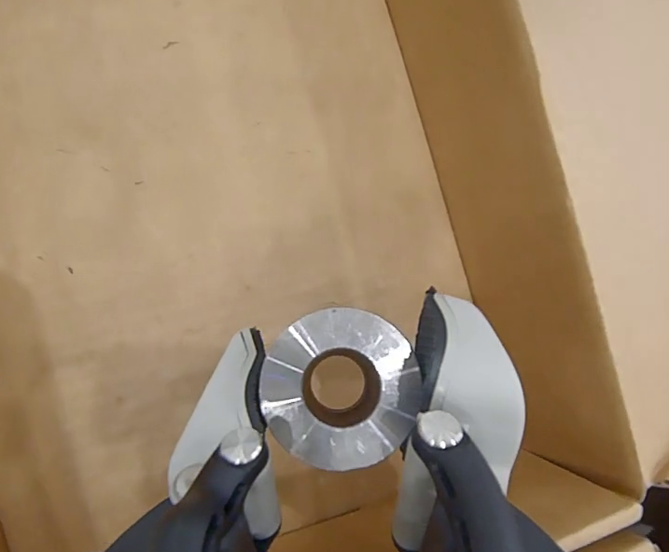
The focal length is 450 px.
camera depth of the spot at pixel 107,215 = 179 mm
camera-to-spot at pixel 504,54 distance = 144 mm
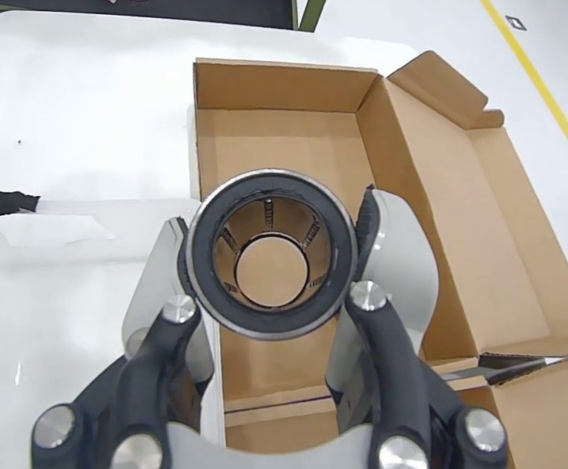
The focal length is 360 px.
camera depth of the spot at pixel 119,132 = 380 mm
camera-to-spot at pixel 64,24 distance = 420 mm
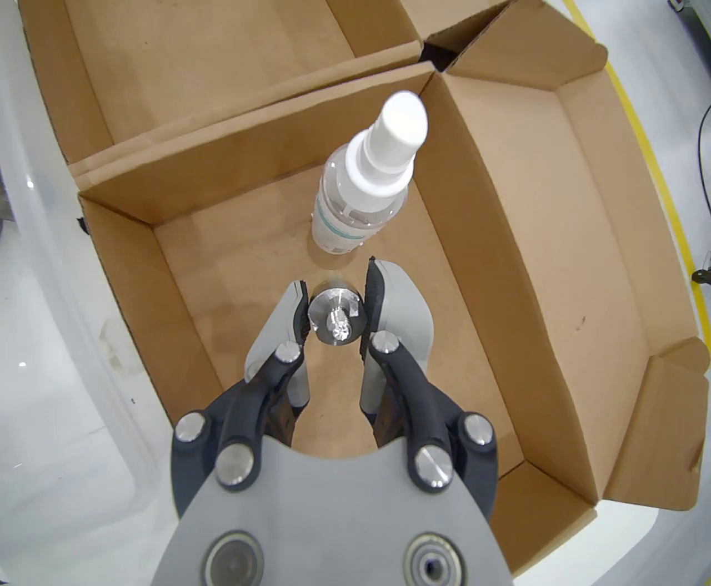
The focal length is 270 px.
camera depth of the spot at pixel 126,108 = 188 mm
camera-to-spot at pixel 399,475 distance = 56 mm
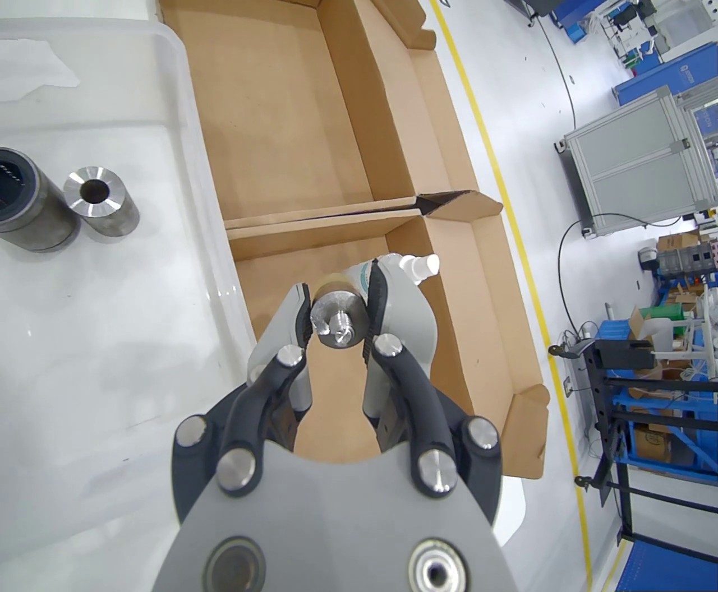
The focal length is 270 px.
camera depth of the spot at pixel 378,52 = 319 mm
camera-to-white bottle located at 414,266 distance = 207 mm
